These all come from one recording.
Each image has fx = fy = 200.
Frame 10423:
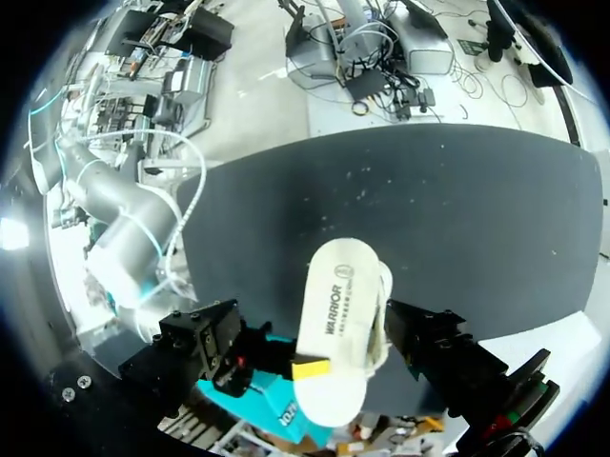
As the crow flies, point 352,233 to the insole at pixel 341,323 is 170 mm.
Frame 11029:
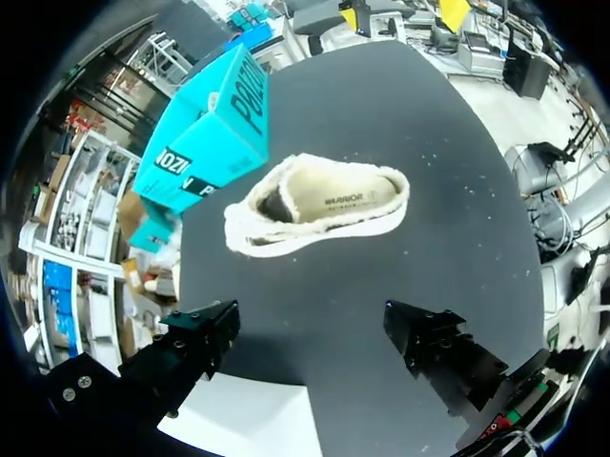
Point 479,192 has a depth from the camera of 205 mm.
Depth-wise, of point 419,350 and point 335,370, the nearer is point 419,350.
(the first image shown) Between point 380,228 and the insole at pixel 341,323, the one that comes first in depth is the insole at pixel 341,323.
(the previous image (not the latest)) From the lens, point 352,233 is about 317 mm away.
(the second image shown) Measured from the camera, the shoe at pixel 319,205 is 266 mm away.
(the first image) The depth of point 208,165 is 1269 mm.
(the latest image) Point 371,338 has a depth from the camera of 221 mm.
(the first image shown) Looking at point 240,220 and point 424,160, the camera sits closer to point 424,160.
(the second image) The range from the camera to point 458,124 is 237 mm.
